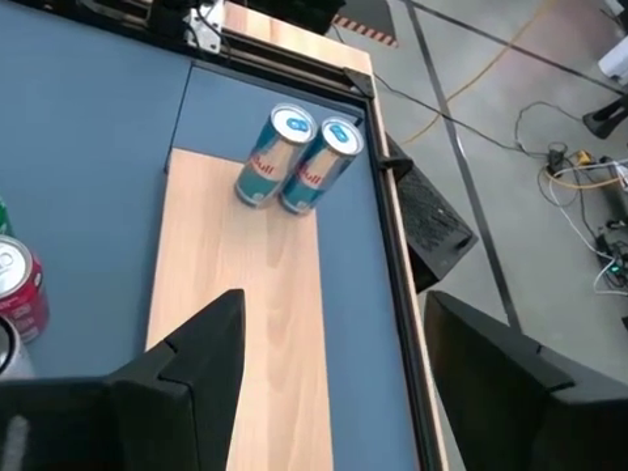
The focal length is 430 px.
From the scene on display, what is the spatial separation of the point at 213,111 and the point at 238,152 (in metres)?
0.079

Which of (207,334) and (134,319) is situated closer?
(207,334)

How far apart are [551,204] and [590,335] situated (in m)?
0.840

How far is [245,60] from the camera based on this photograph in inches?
28.25

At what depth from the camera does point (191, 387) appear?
0.064 m

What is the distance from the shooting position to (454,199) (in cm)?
227.5

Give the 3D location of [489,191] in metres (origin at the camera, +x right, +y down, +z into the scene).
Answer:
(1.005, -0.250, 2.452)

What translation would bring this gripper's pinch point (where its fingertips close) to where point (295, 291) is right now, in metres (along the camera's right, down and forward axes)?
(-0.031, 0.048, 0.402)

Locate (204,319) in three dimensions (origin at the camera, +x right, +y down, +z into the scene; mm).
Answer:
(-22, 17, 85)

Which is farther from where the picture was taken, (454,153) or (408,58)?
(408,58)

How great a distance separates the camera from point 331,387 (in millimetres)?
519

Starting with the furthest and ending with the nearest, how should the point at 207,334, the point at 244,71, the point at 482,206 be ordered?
the point at 482,206 > the point at 244,71 > the point at 207,334

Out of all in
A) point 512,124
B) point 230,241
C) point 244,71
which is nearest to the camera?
point 230,241

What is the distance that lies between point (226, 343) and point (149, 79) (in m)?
0.640

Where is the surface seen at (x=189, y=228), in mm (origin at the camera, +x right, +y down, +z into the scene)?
(-145, -8, 489)

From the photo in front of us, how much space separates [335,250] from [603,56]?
5221mm

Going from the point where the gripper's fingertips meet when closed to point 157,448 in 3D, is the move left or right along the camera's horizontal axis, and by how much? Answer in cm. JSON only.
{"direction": "left", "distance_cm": 2.8}

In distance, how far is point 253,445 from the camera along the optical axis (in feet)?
1.334

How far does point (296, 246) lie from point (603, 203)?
3.186m

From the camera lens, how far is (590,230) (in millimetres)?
2734

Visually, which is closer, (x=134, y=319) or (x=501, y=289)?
(x=134, y=319)

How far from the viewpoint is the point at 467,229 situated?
1.195 m

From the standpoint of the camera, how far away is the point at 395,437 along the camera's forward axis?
0.525 m

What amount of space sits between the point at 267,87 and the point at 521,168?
2.439 meters

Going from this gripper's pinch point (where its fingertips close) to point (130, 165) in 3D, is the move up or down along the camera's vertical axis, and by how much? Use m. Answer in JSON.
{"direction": "up", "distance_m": 0.110}

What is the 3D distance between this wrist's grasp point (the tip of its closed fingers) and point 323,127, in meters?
0.387

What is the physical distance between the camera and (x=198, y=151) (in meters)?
0.598
